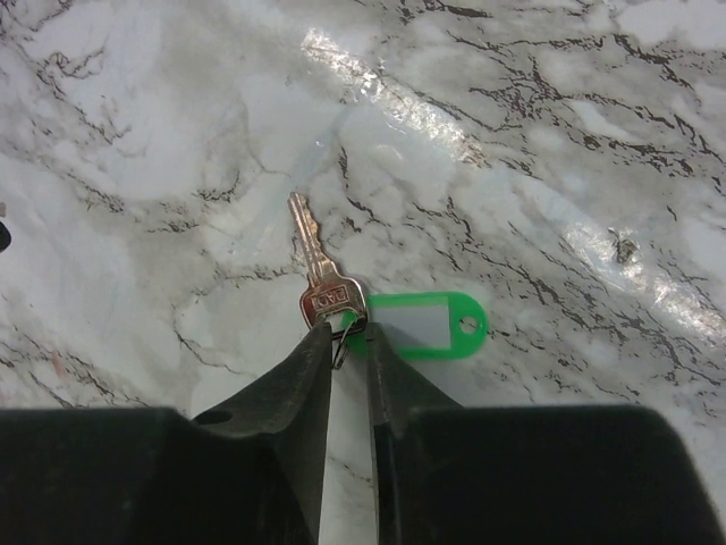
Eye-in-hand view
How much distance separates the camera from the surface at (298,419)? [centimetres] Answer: ~9.0 cm
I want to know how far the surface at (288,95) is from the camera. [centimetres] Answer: ~15.3 cm
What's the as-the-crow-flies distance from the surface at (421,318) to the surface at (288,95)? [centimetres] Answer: ~8.9 cm
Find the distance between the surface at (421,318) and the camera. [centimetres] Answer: ~14.9 cm
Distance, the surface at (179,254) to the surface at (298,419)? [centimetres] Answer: ~10.9 cm
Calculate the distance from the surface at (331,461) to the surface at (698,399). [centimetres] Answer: ~12.1 cm
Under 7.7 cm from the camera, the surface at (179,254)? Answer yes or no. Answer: No
